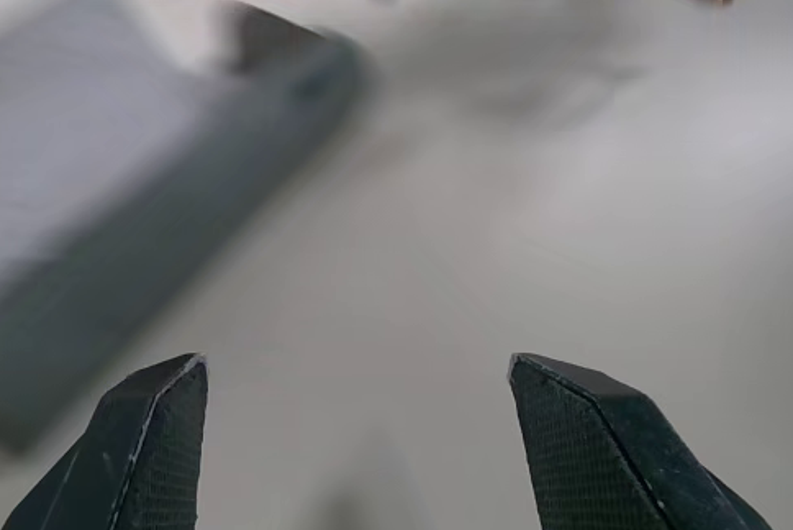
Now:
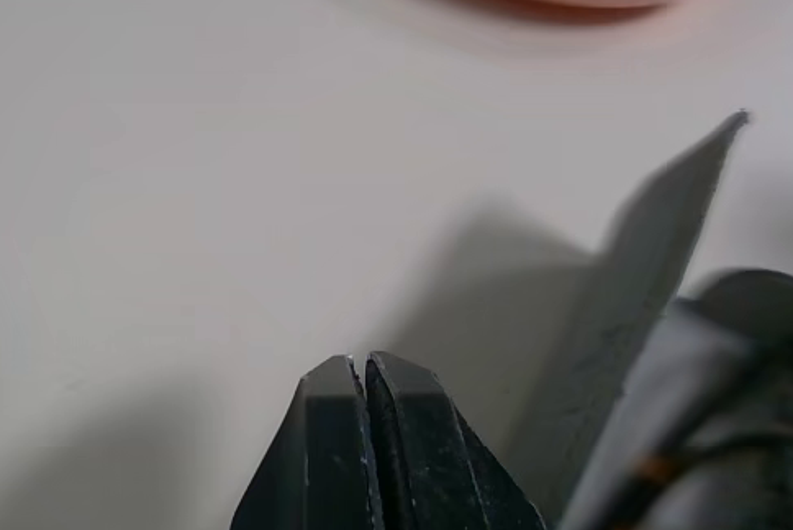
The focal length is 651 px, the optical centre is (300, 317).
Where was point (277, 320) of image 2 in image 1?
[22, 143]
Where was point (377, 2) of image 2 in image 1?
out of view
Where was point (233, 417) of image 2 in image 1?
out of view
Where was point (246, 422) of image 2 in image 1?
out of view
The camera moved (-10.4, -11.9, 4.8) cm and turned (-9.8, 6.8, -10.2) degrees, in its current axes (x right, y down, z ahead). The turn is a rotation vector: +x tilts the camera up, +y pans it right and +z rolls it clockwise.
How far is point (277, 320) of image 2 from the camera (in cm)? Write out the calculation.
Same point in image 1: (22, 143)
Lens distortion: small
Corrected for the turn = (22, 143) rotated by (9.8, -6.8, 10.2) degrees = (-48, -60)
Parallax in y = -60 - 320 = -380 px
Pixels from centre = -60 - 317 = -377 px
Depth = (focal length * move down - pixels from centre * move ahead) / parallax = (651 * (-11.9) - (-377) * 4.8) / (-380) = (-7746.9 - (-1809.6)) / (-380) = -5937.3 / (-380) = 15.6 cm
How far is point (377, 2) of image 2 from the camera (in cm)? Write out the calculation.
Same point in image 1: out of view, so can't triangulate
Depth: about 22.5 cm
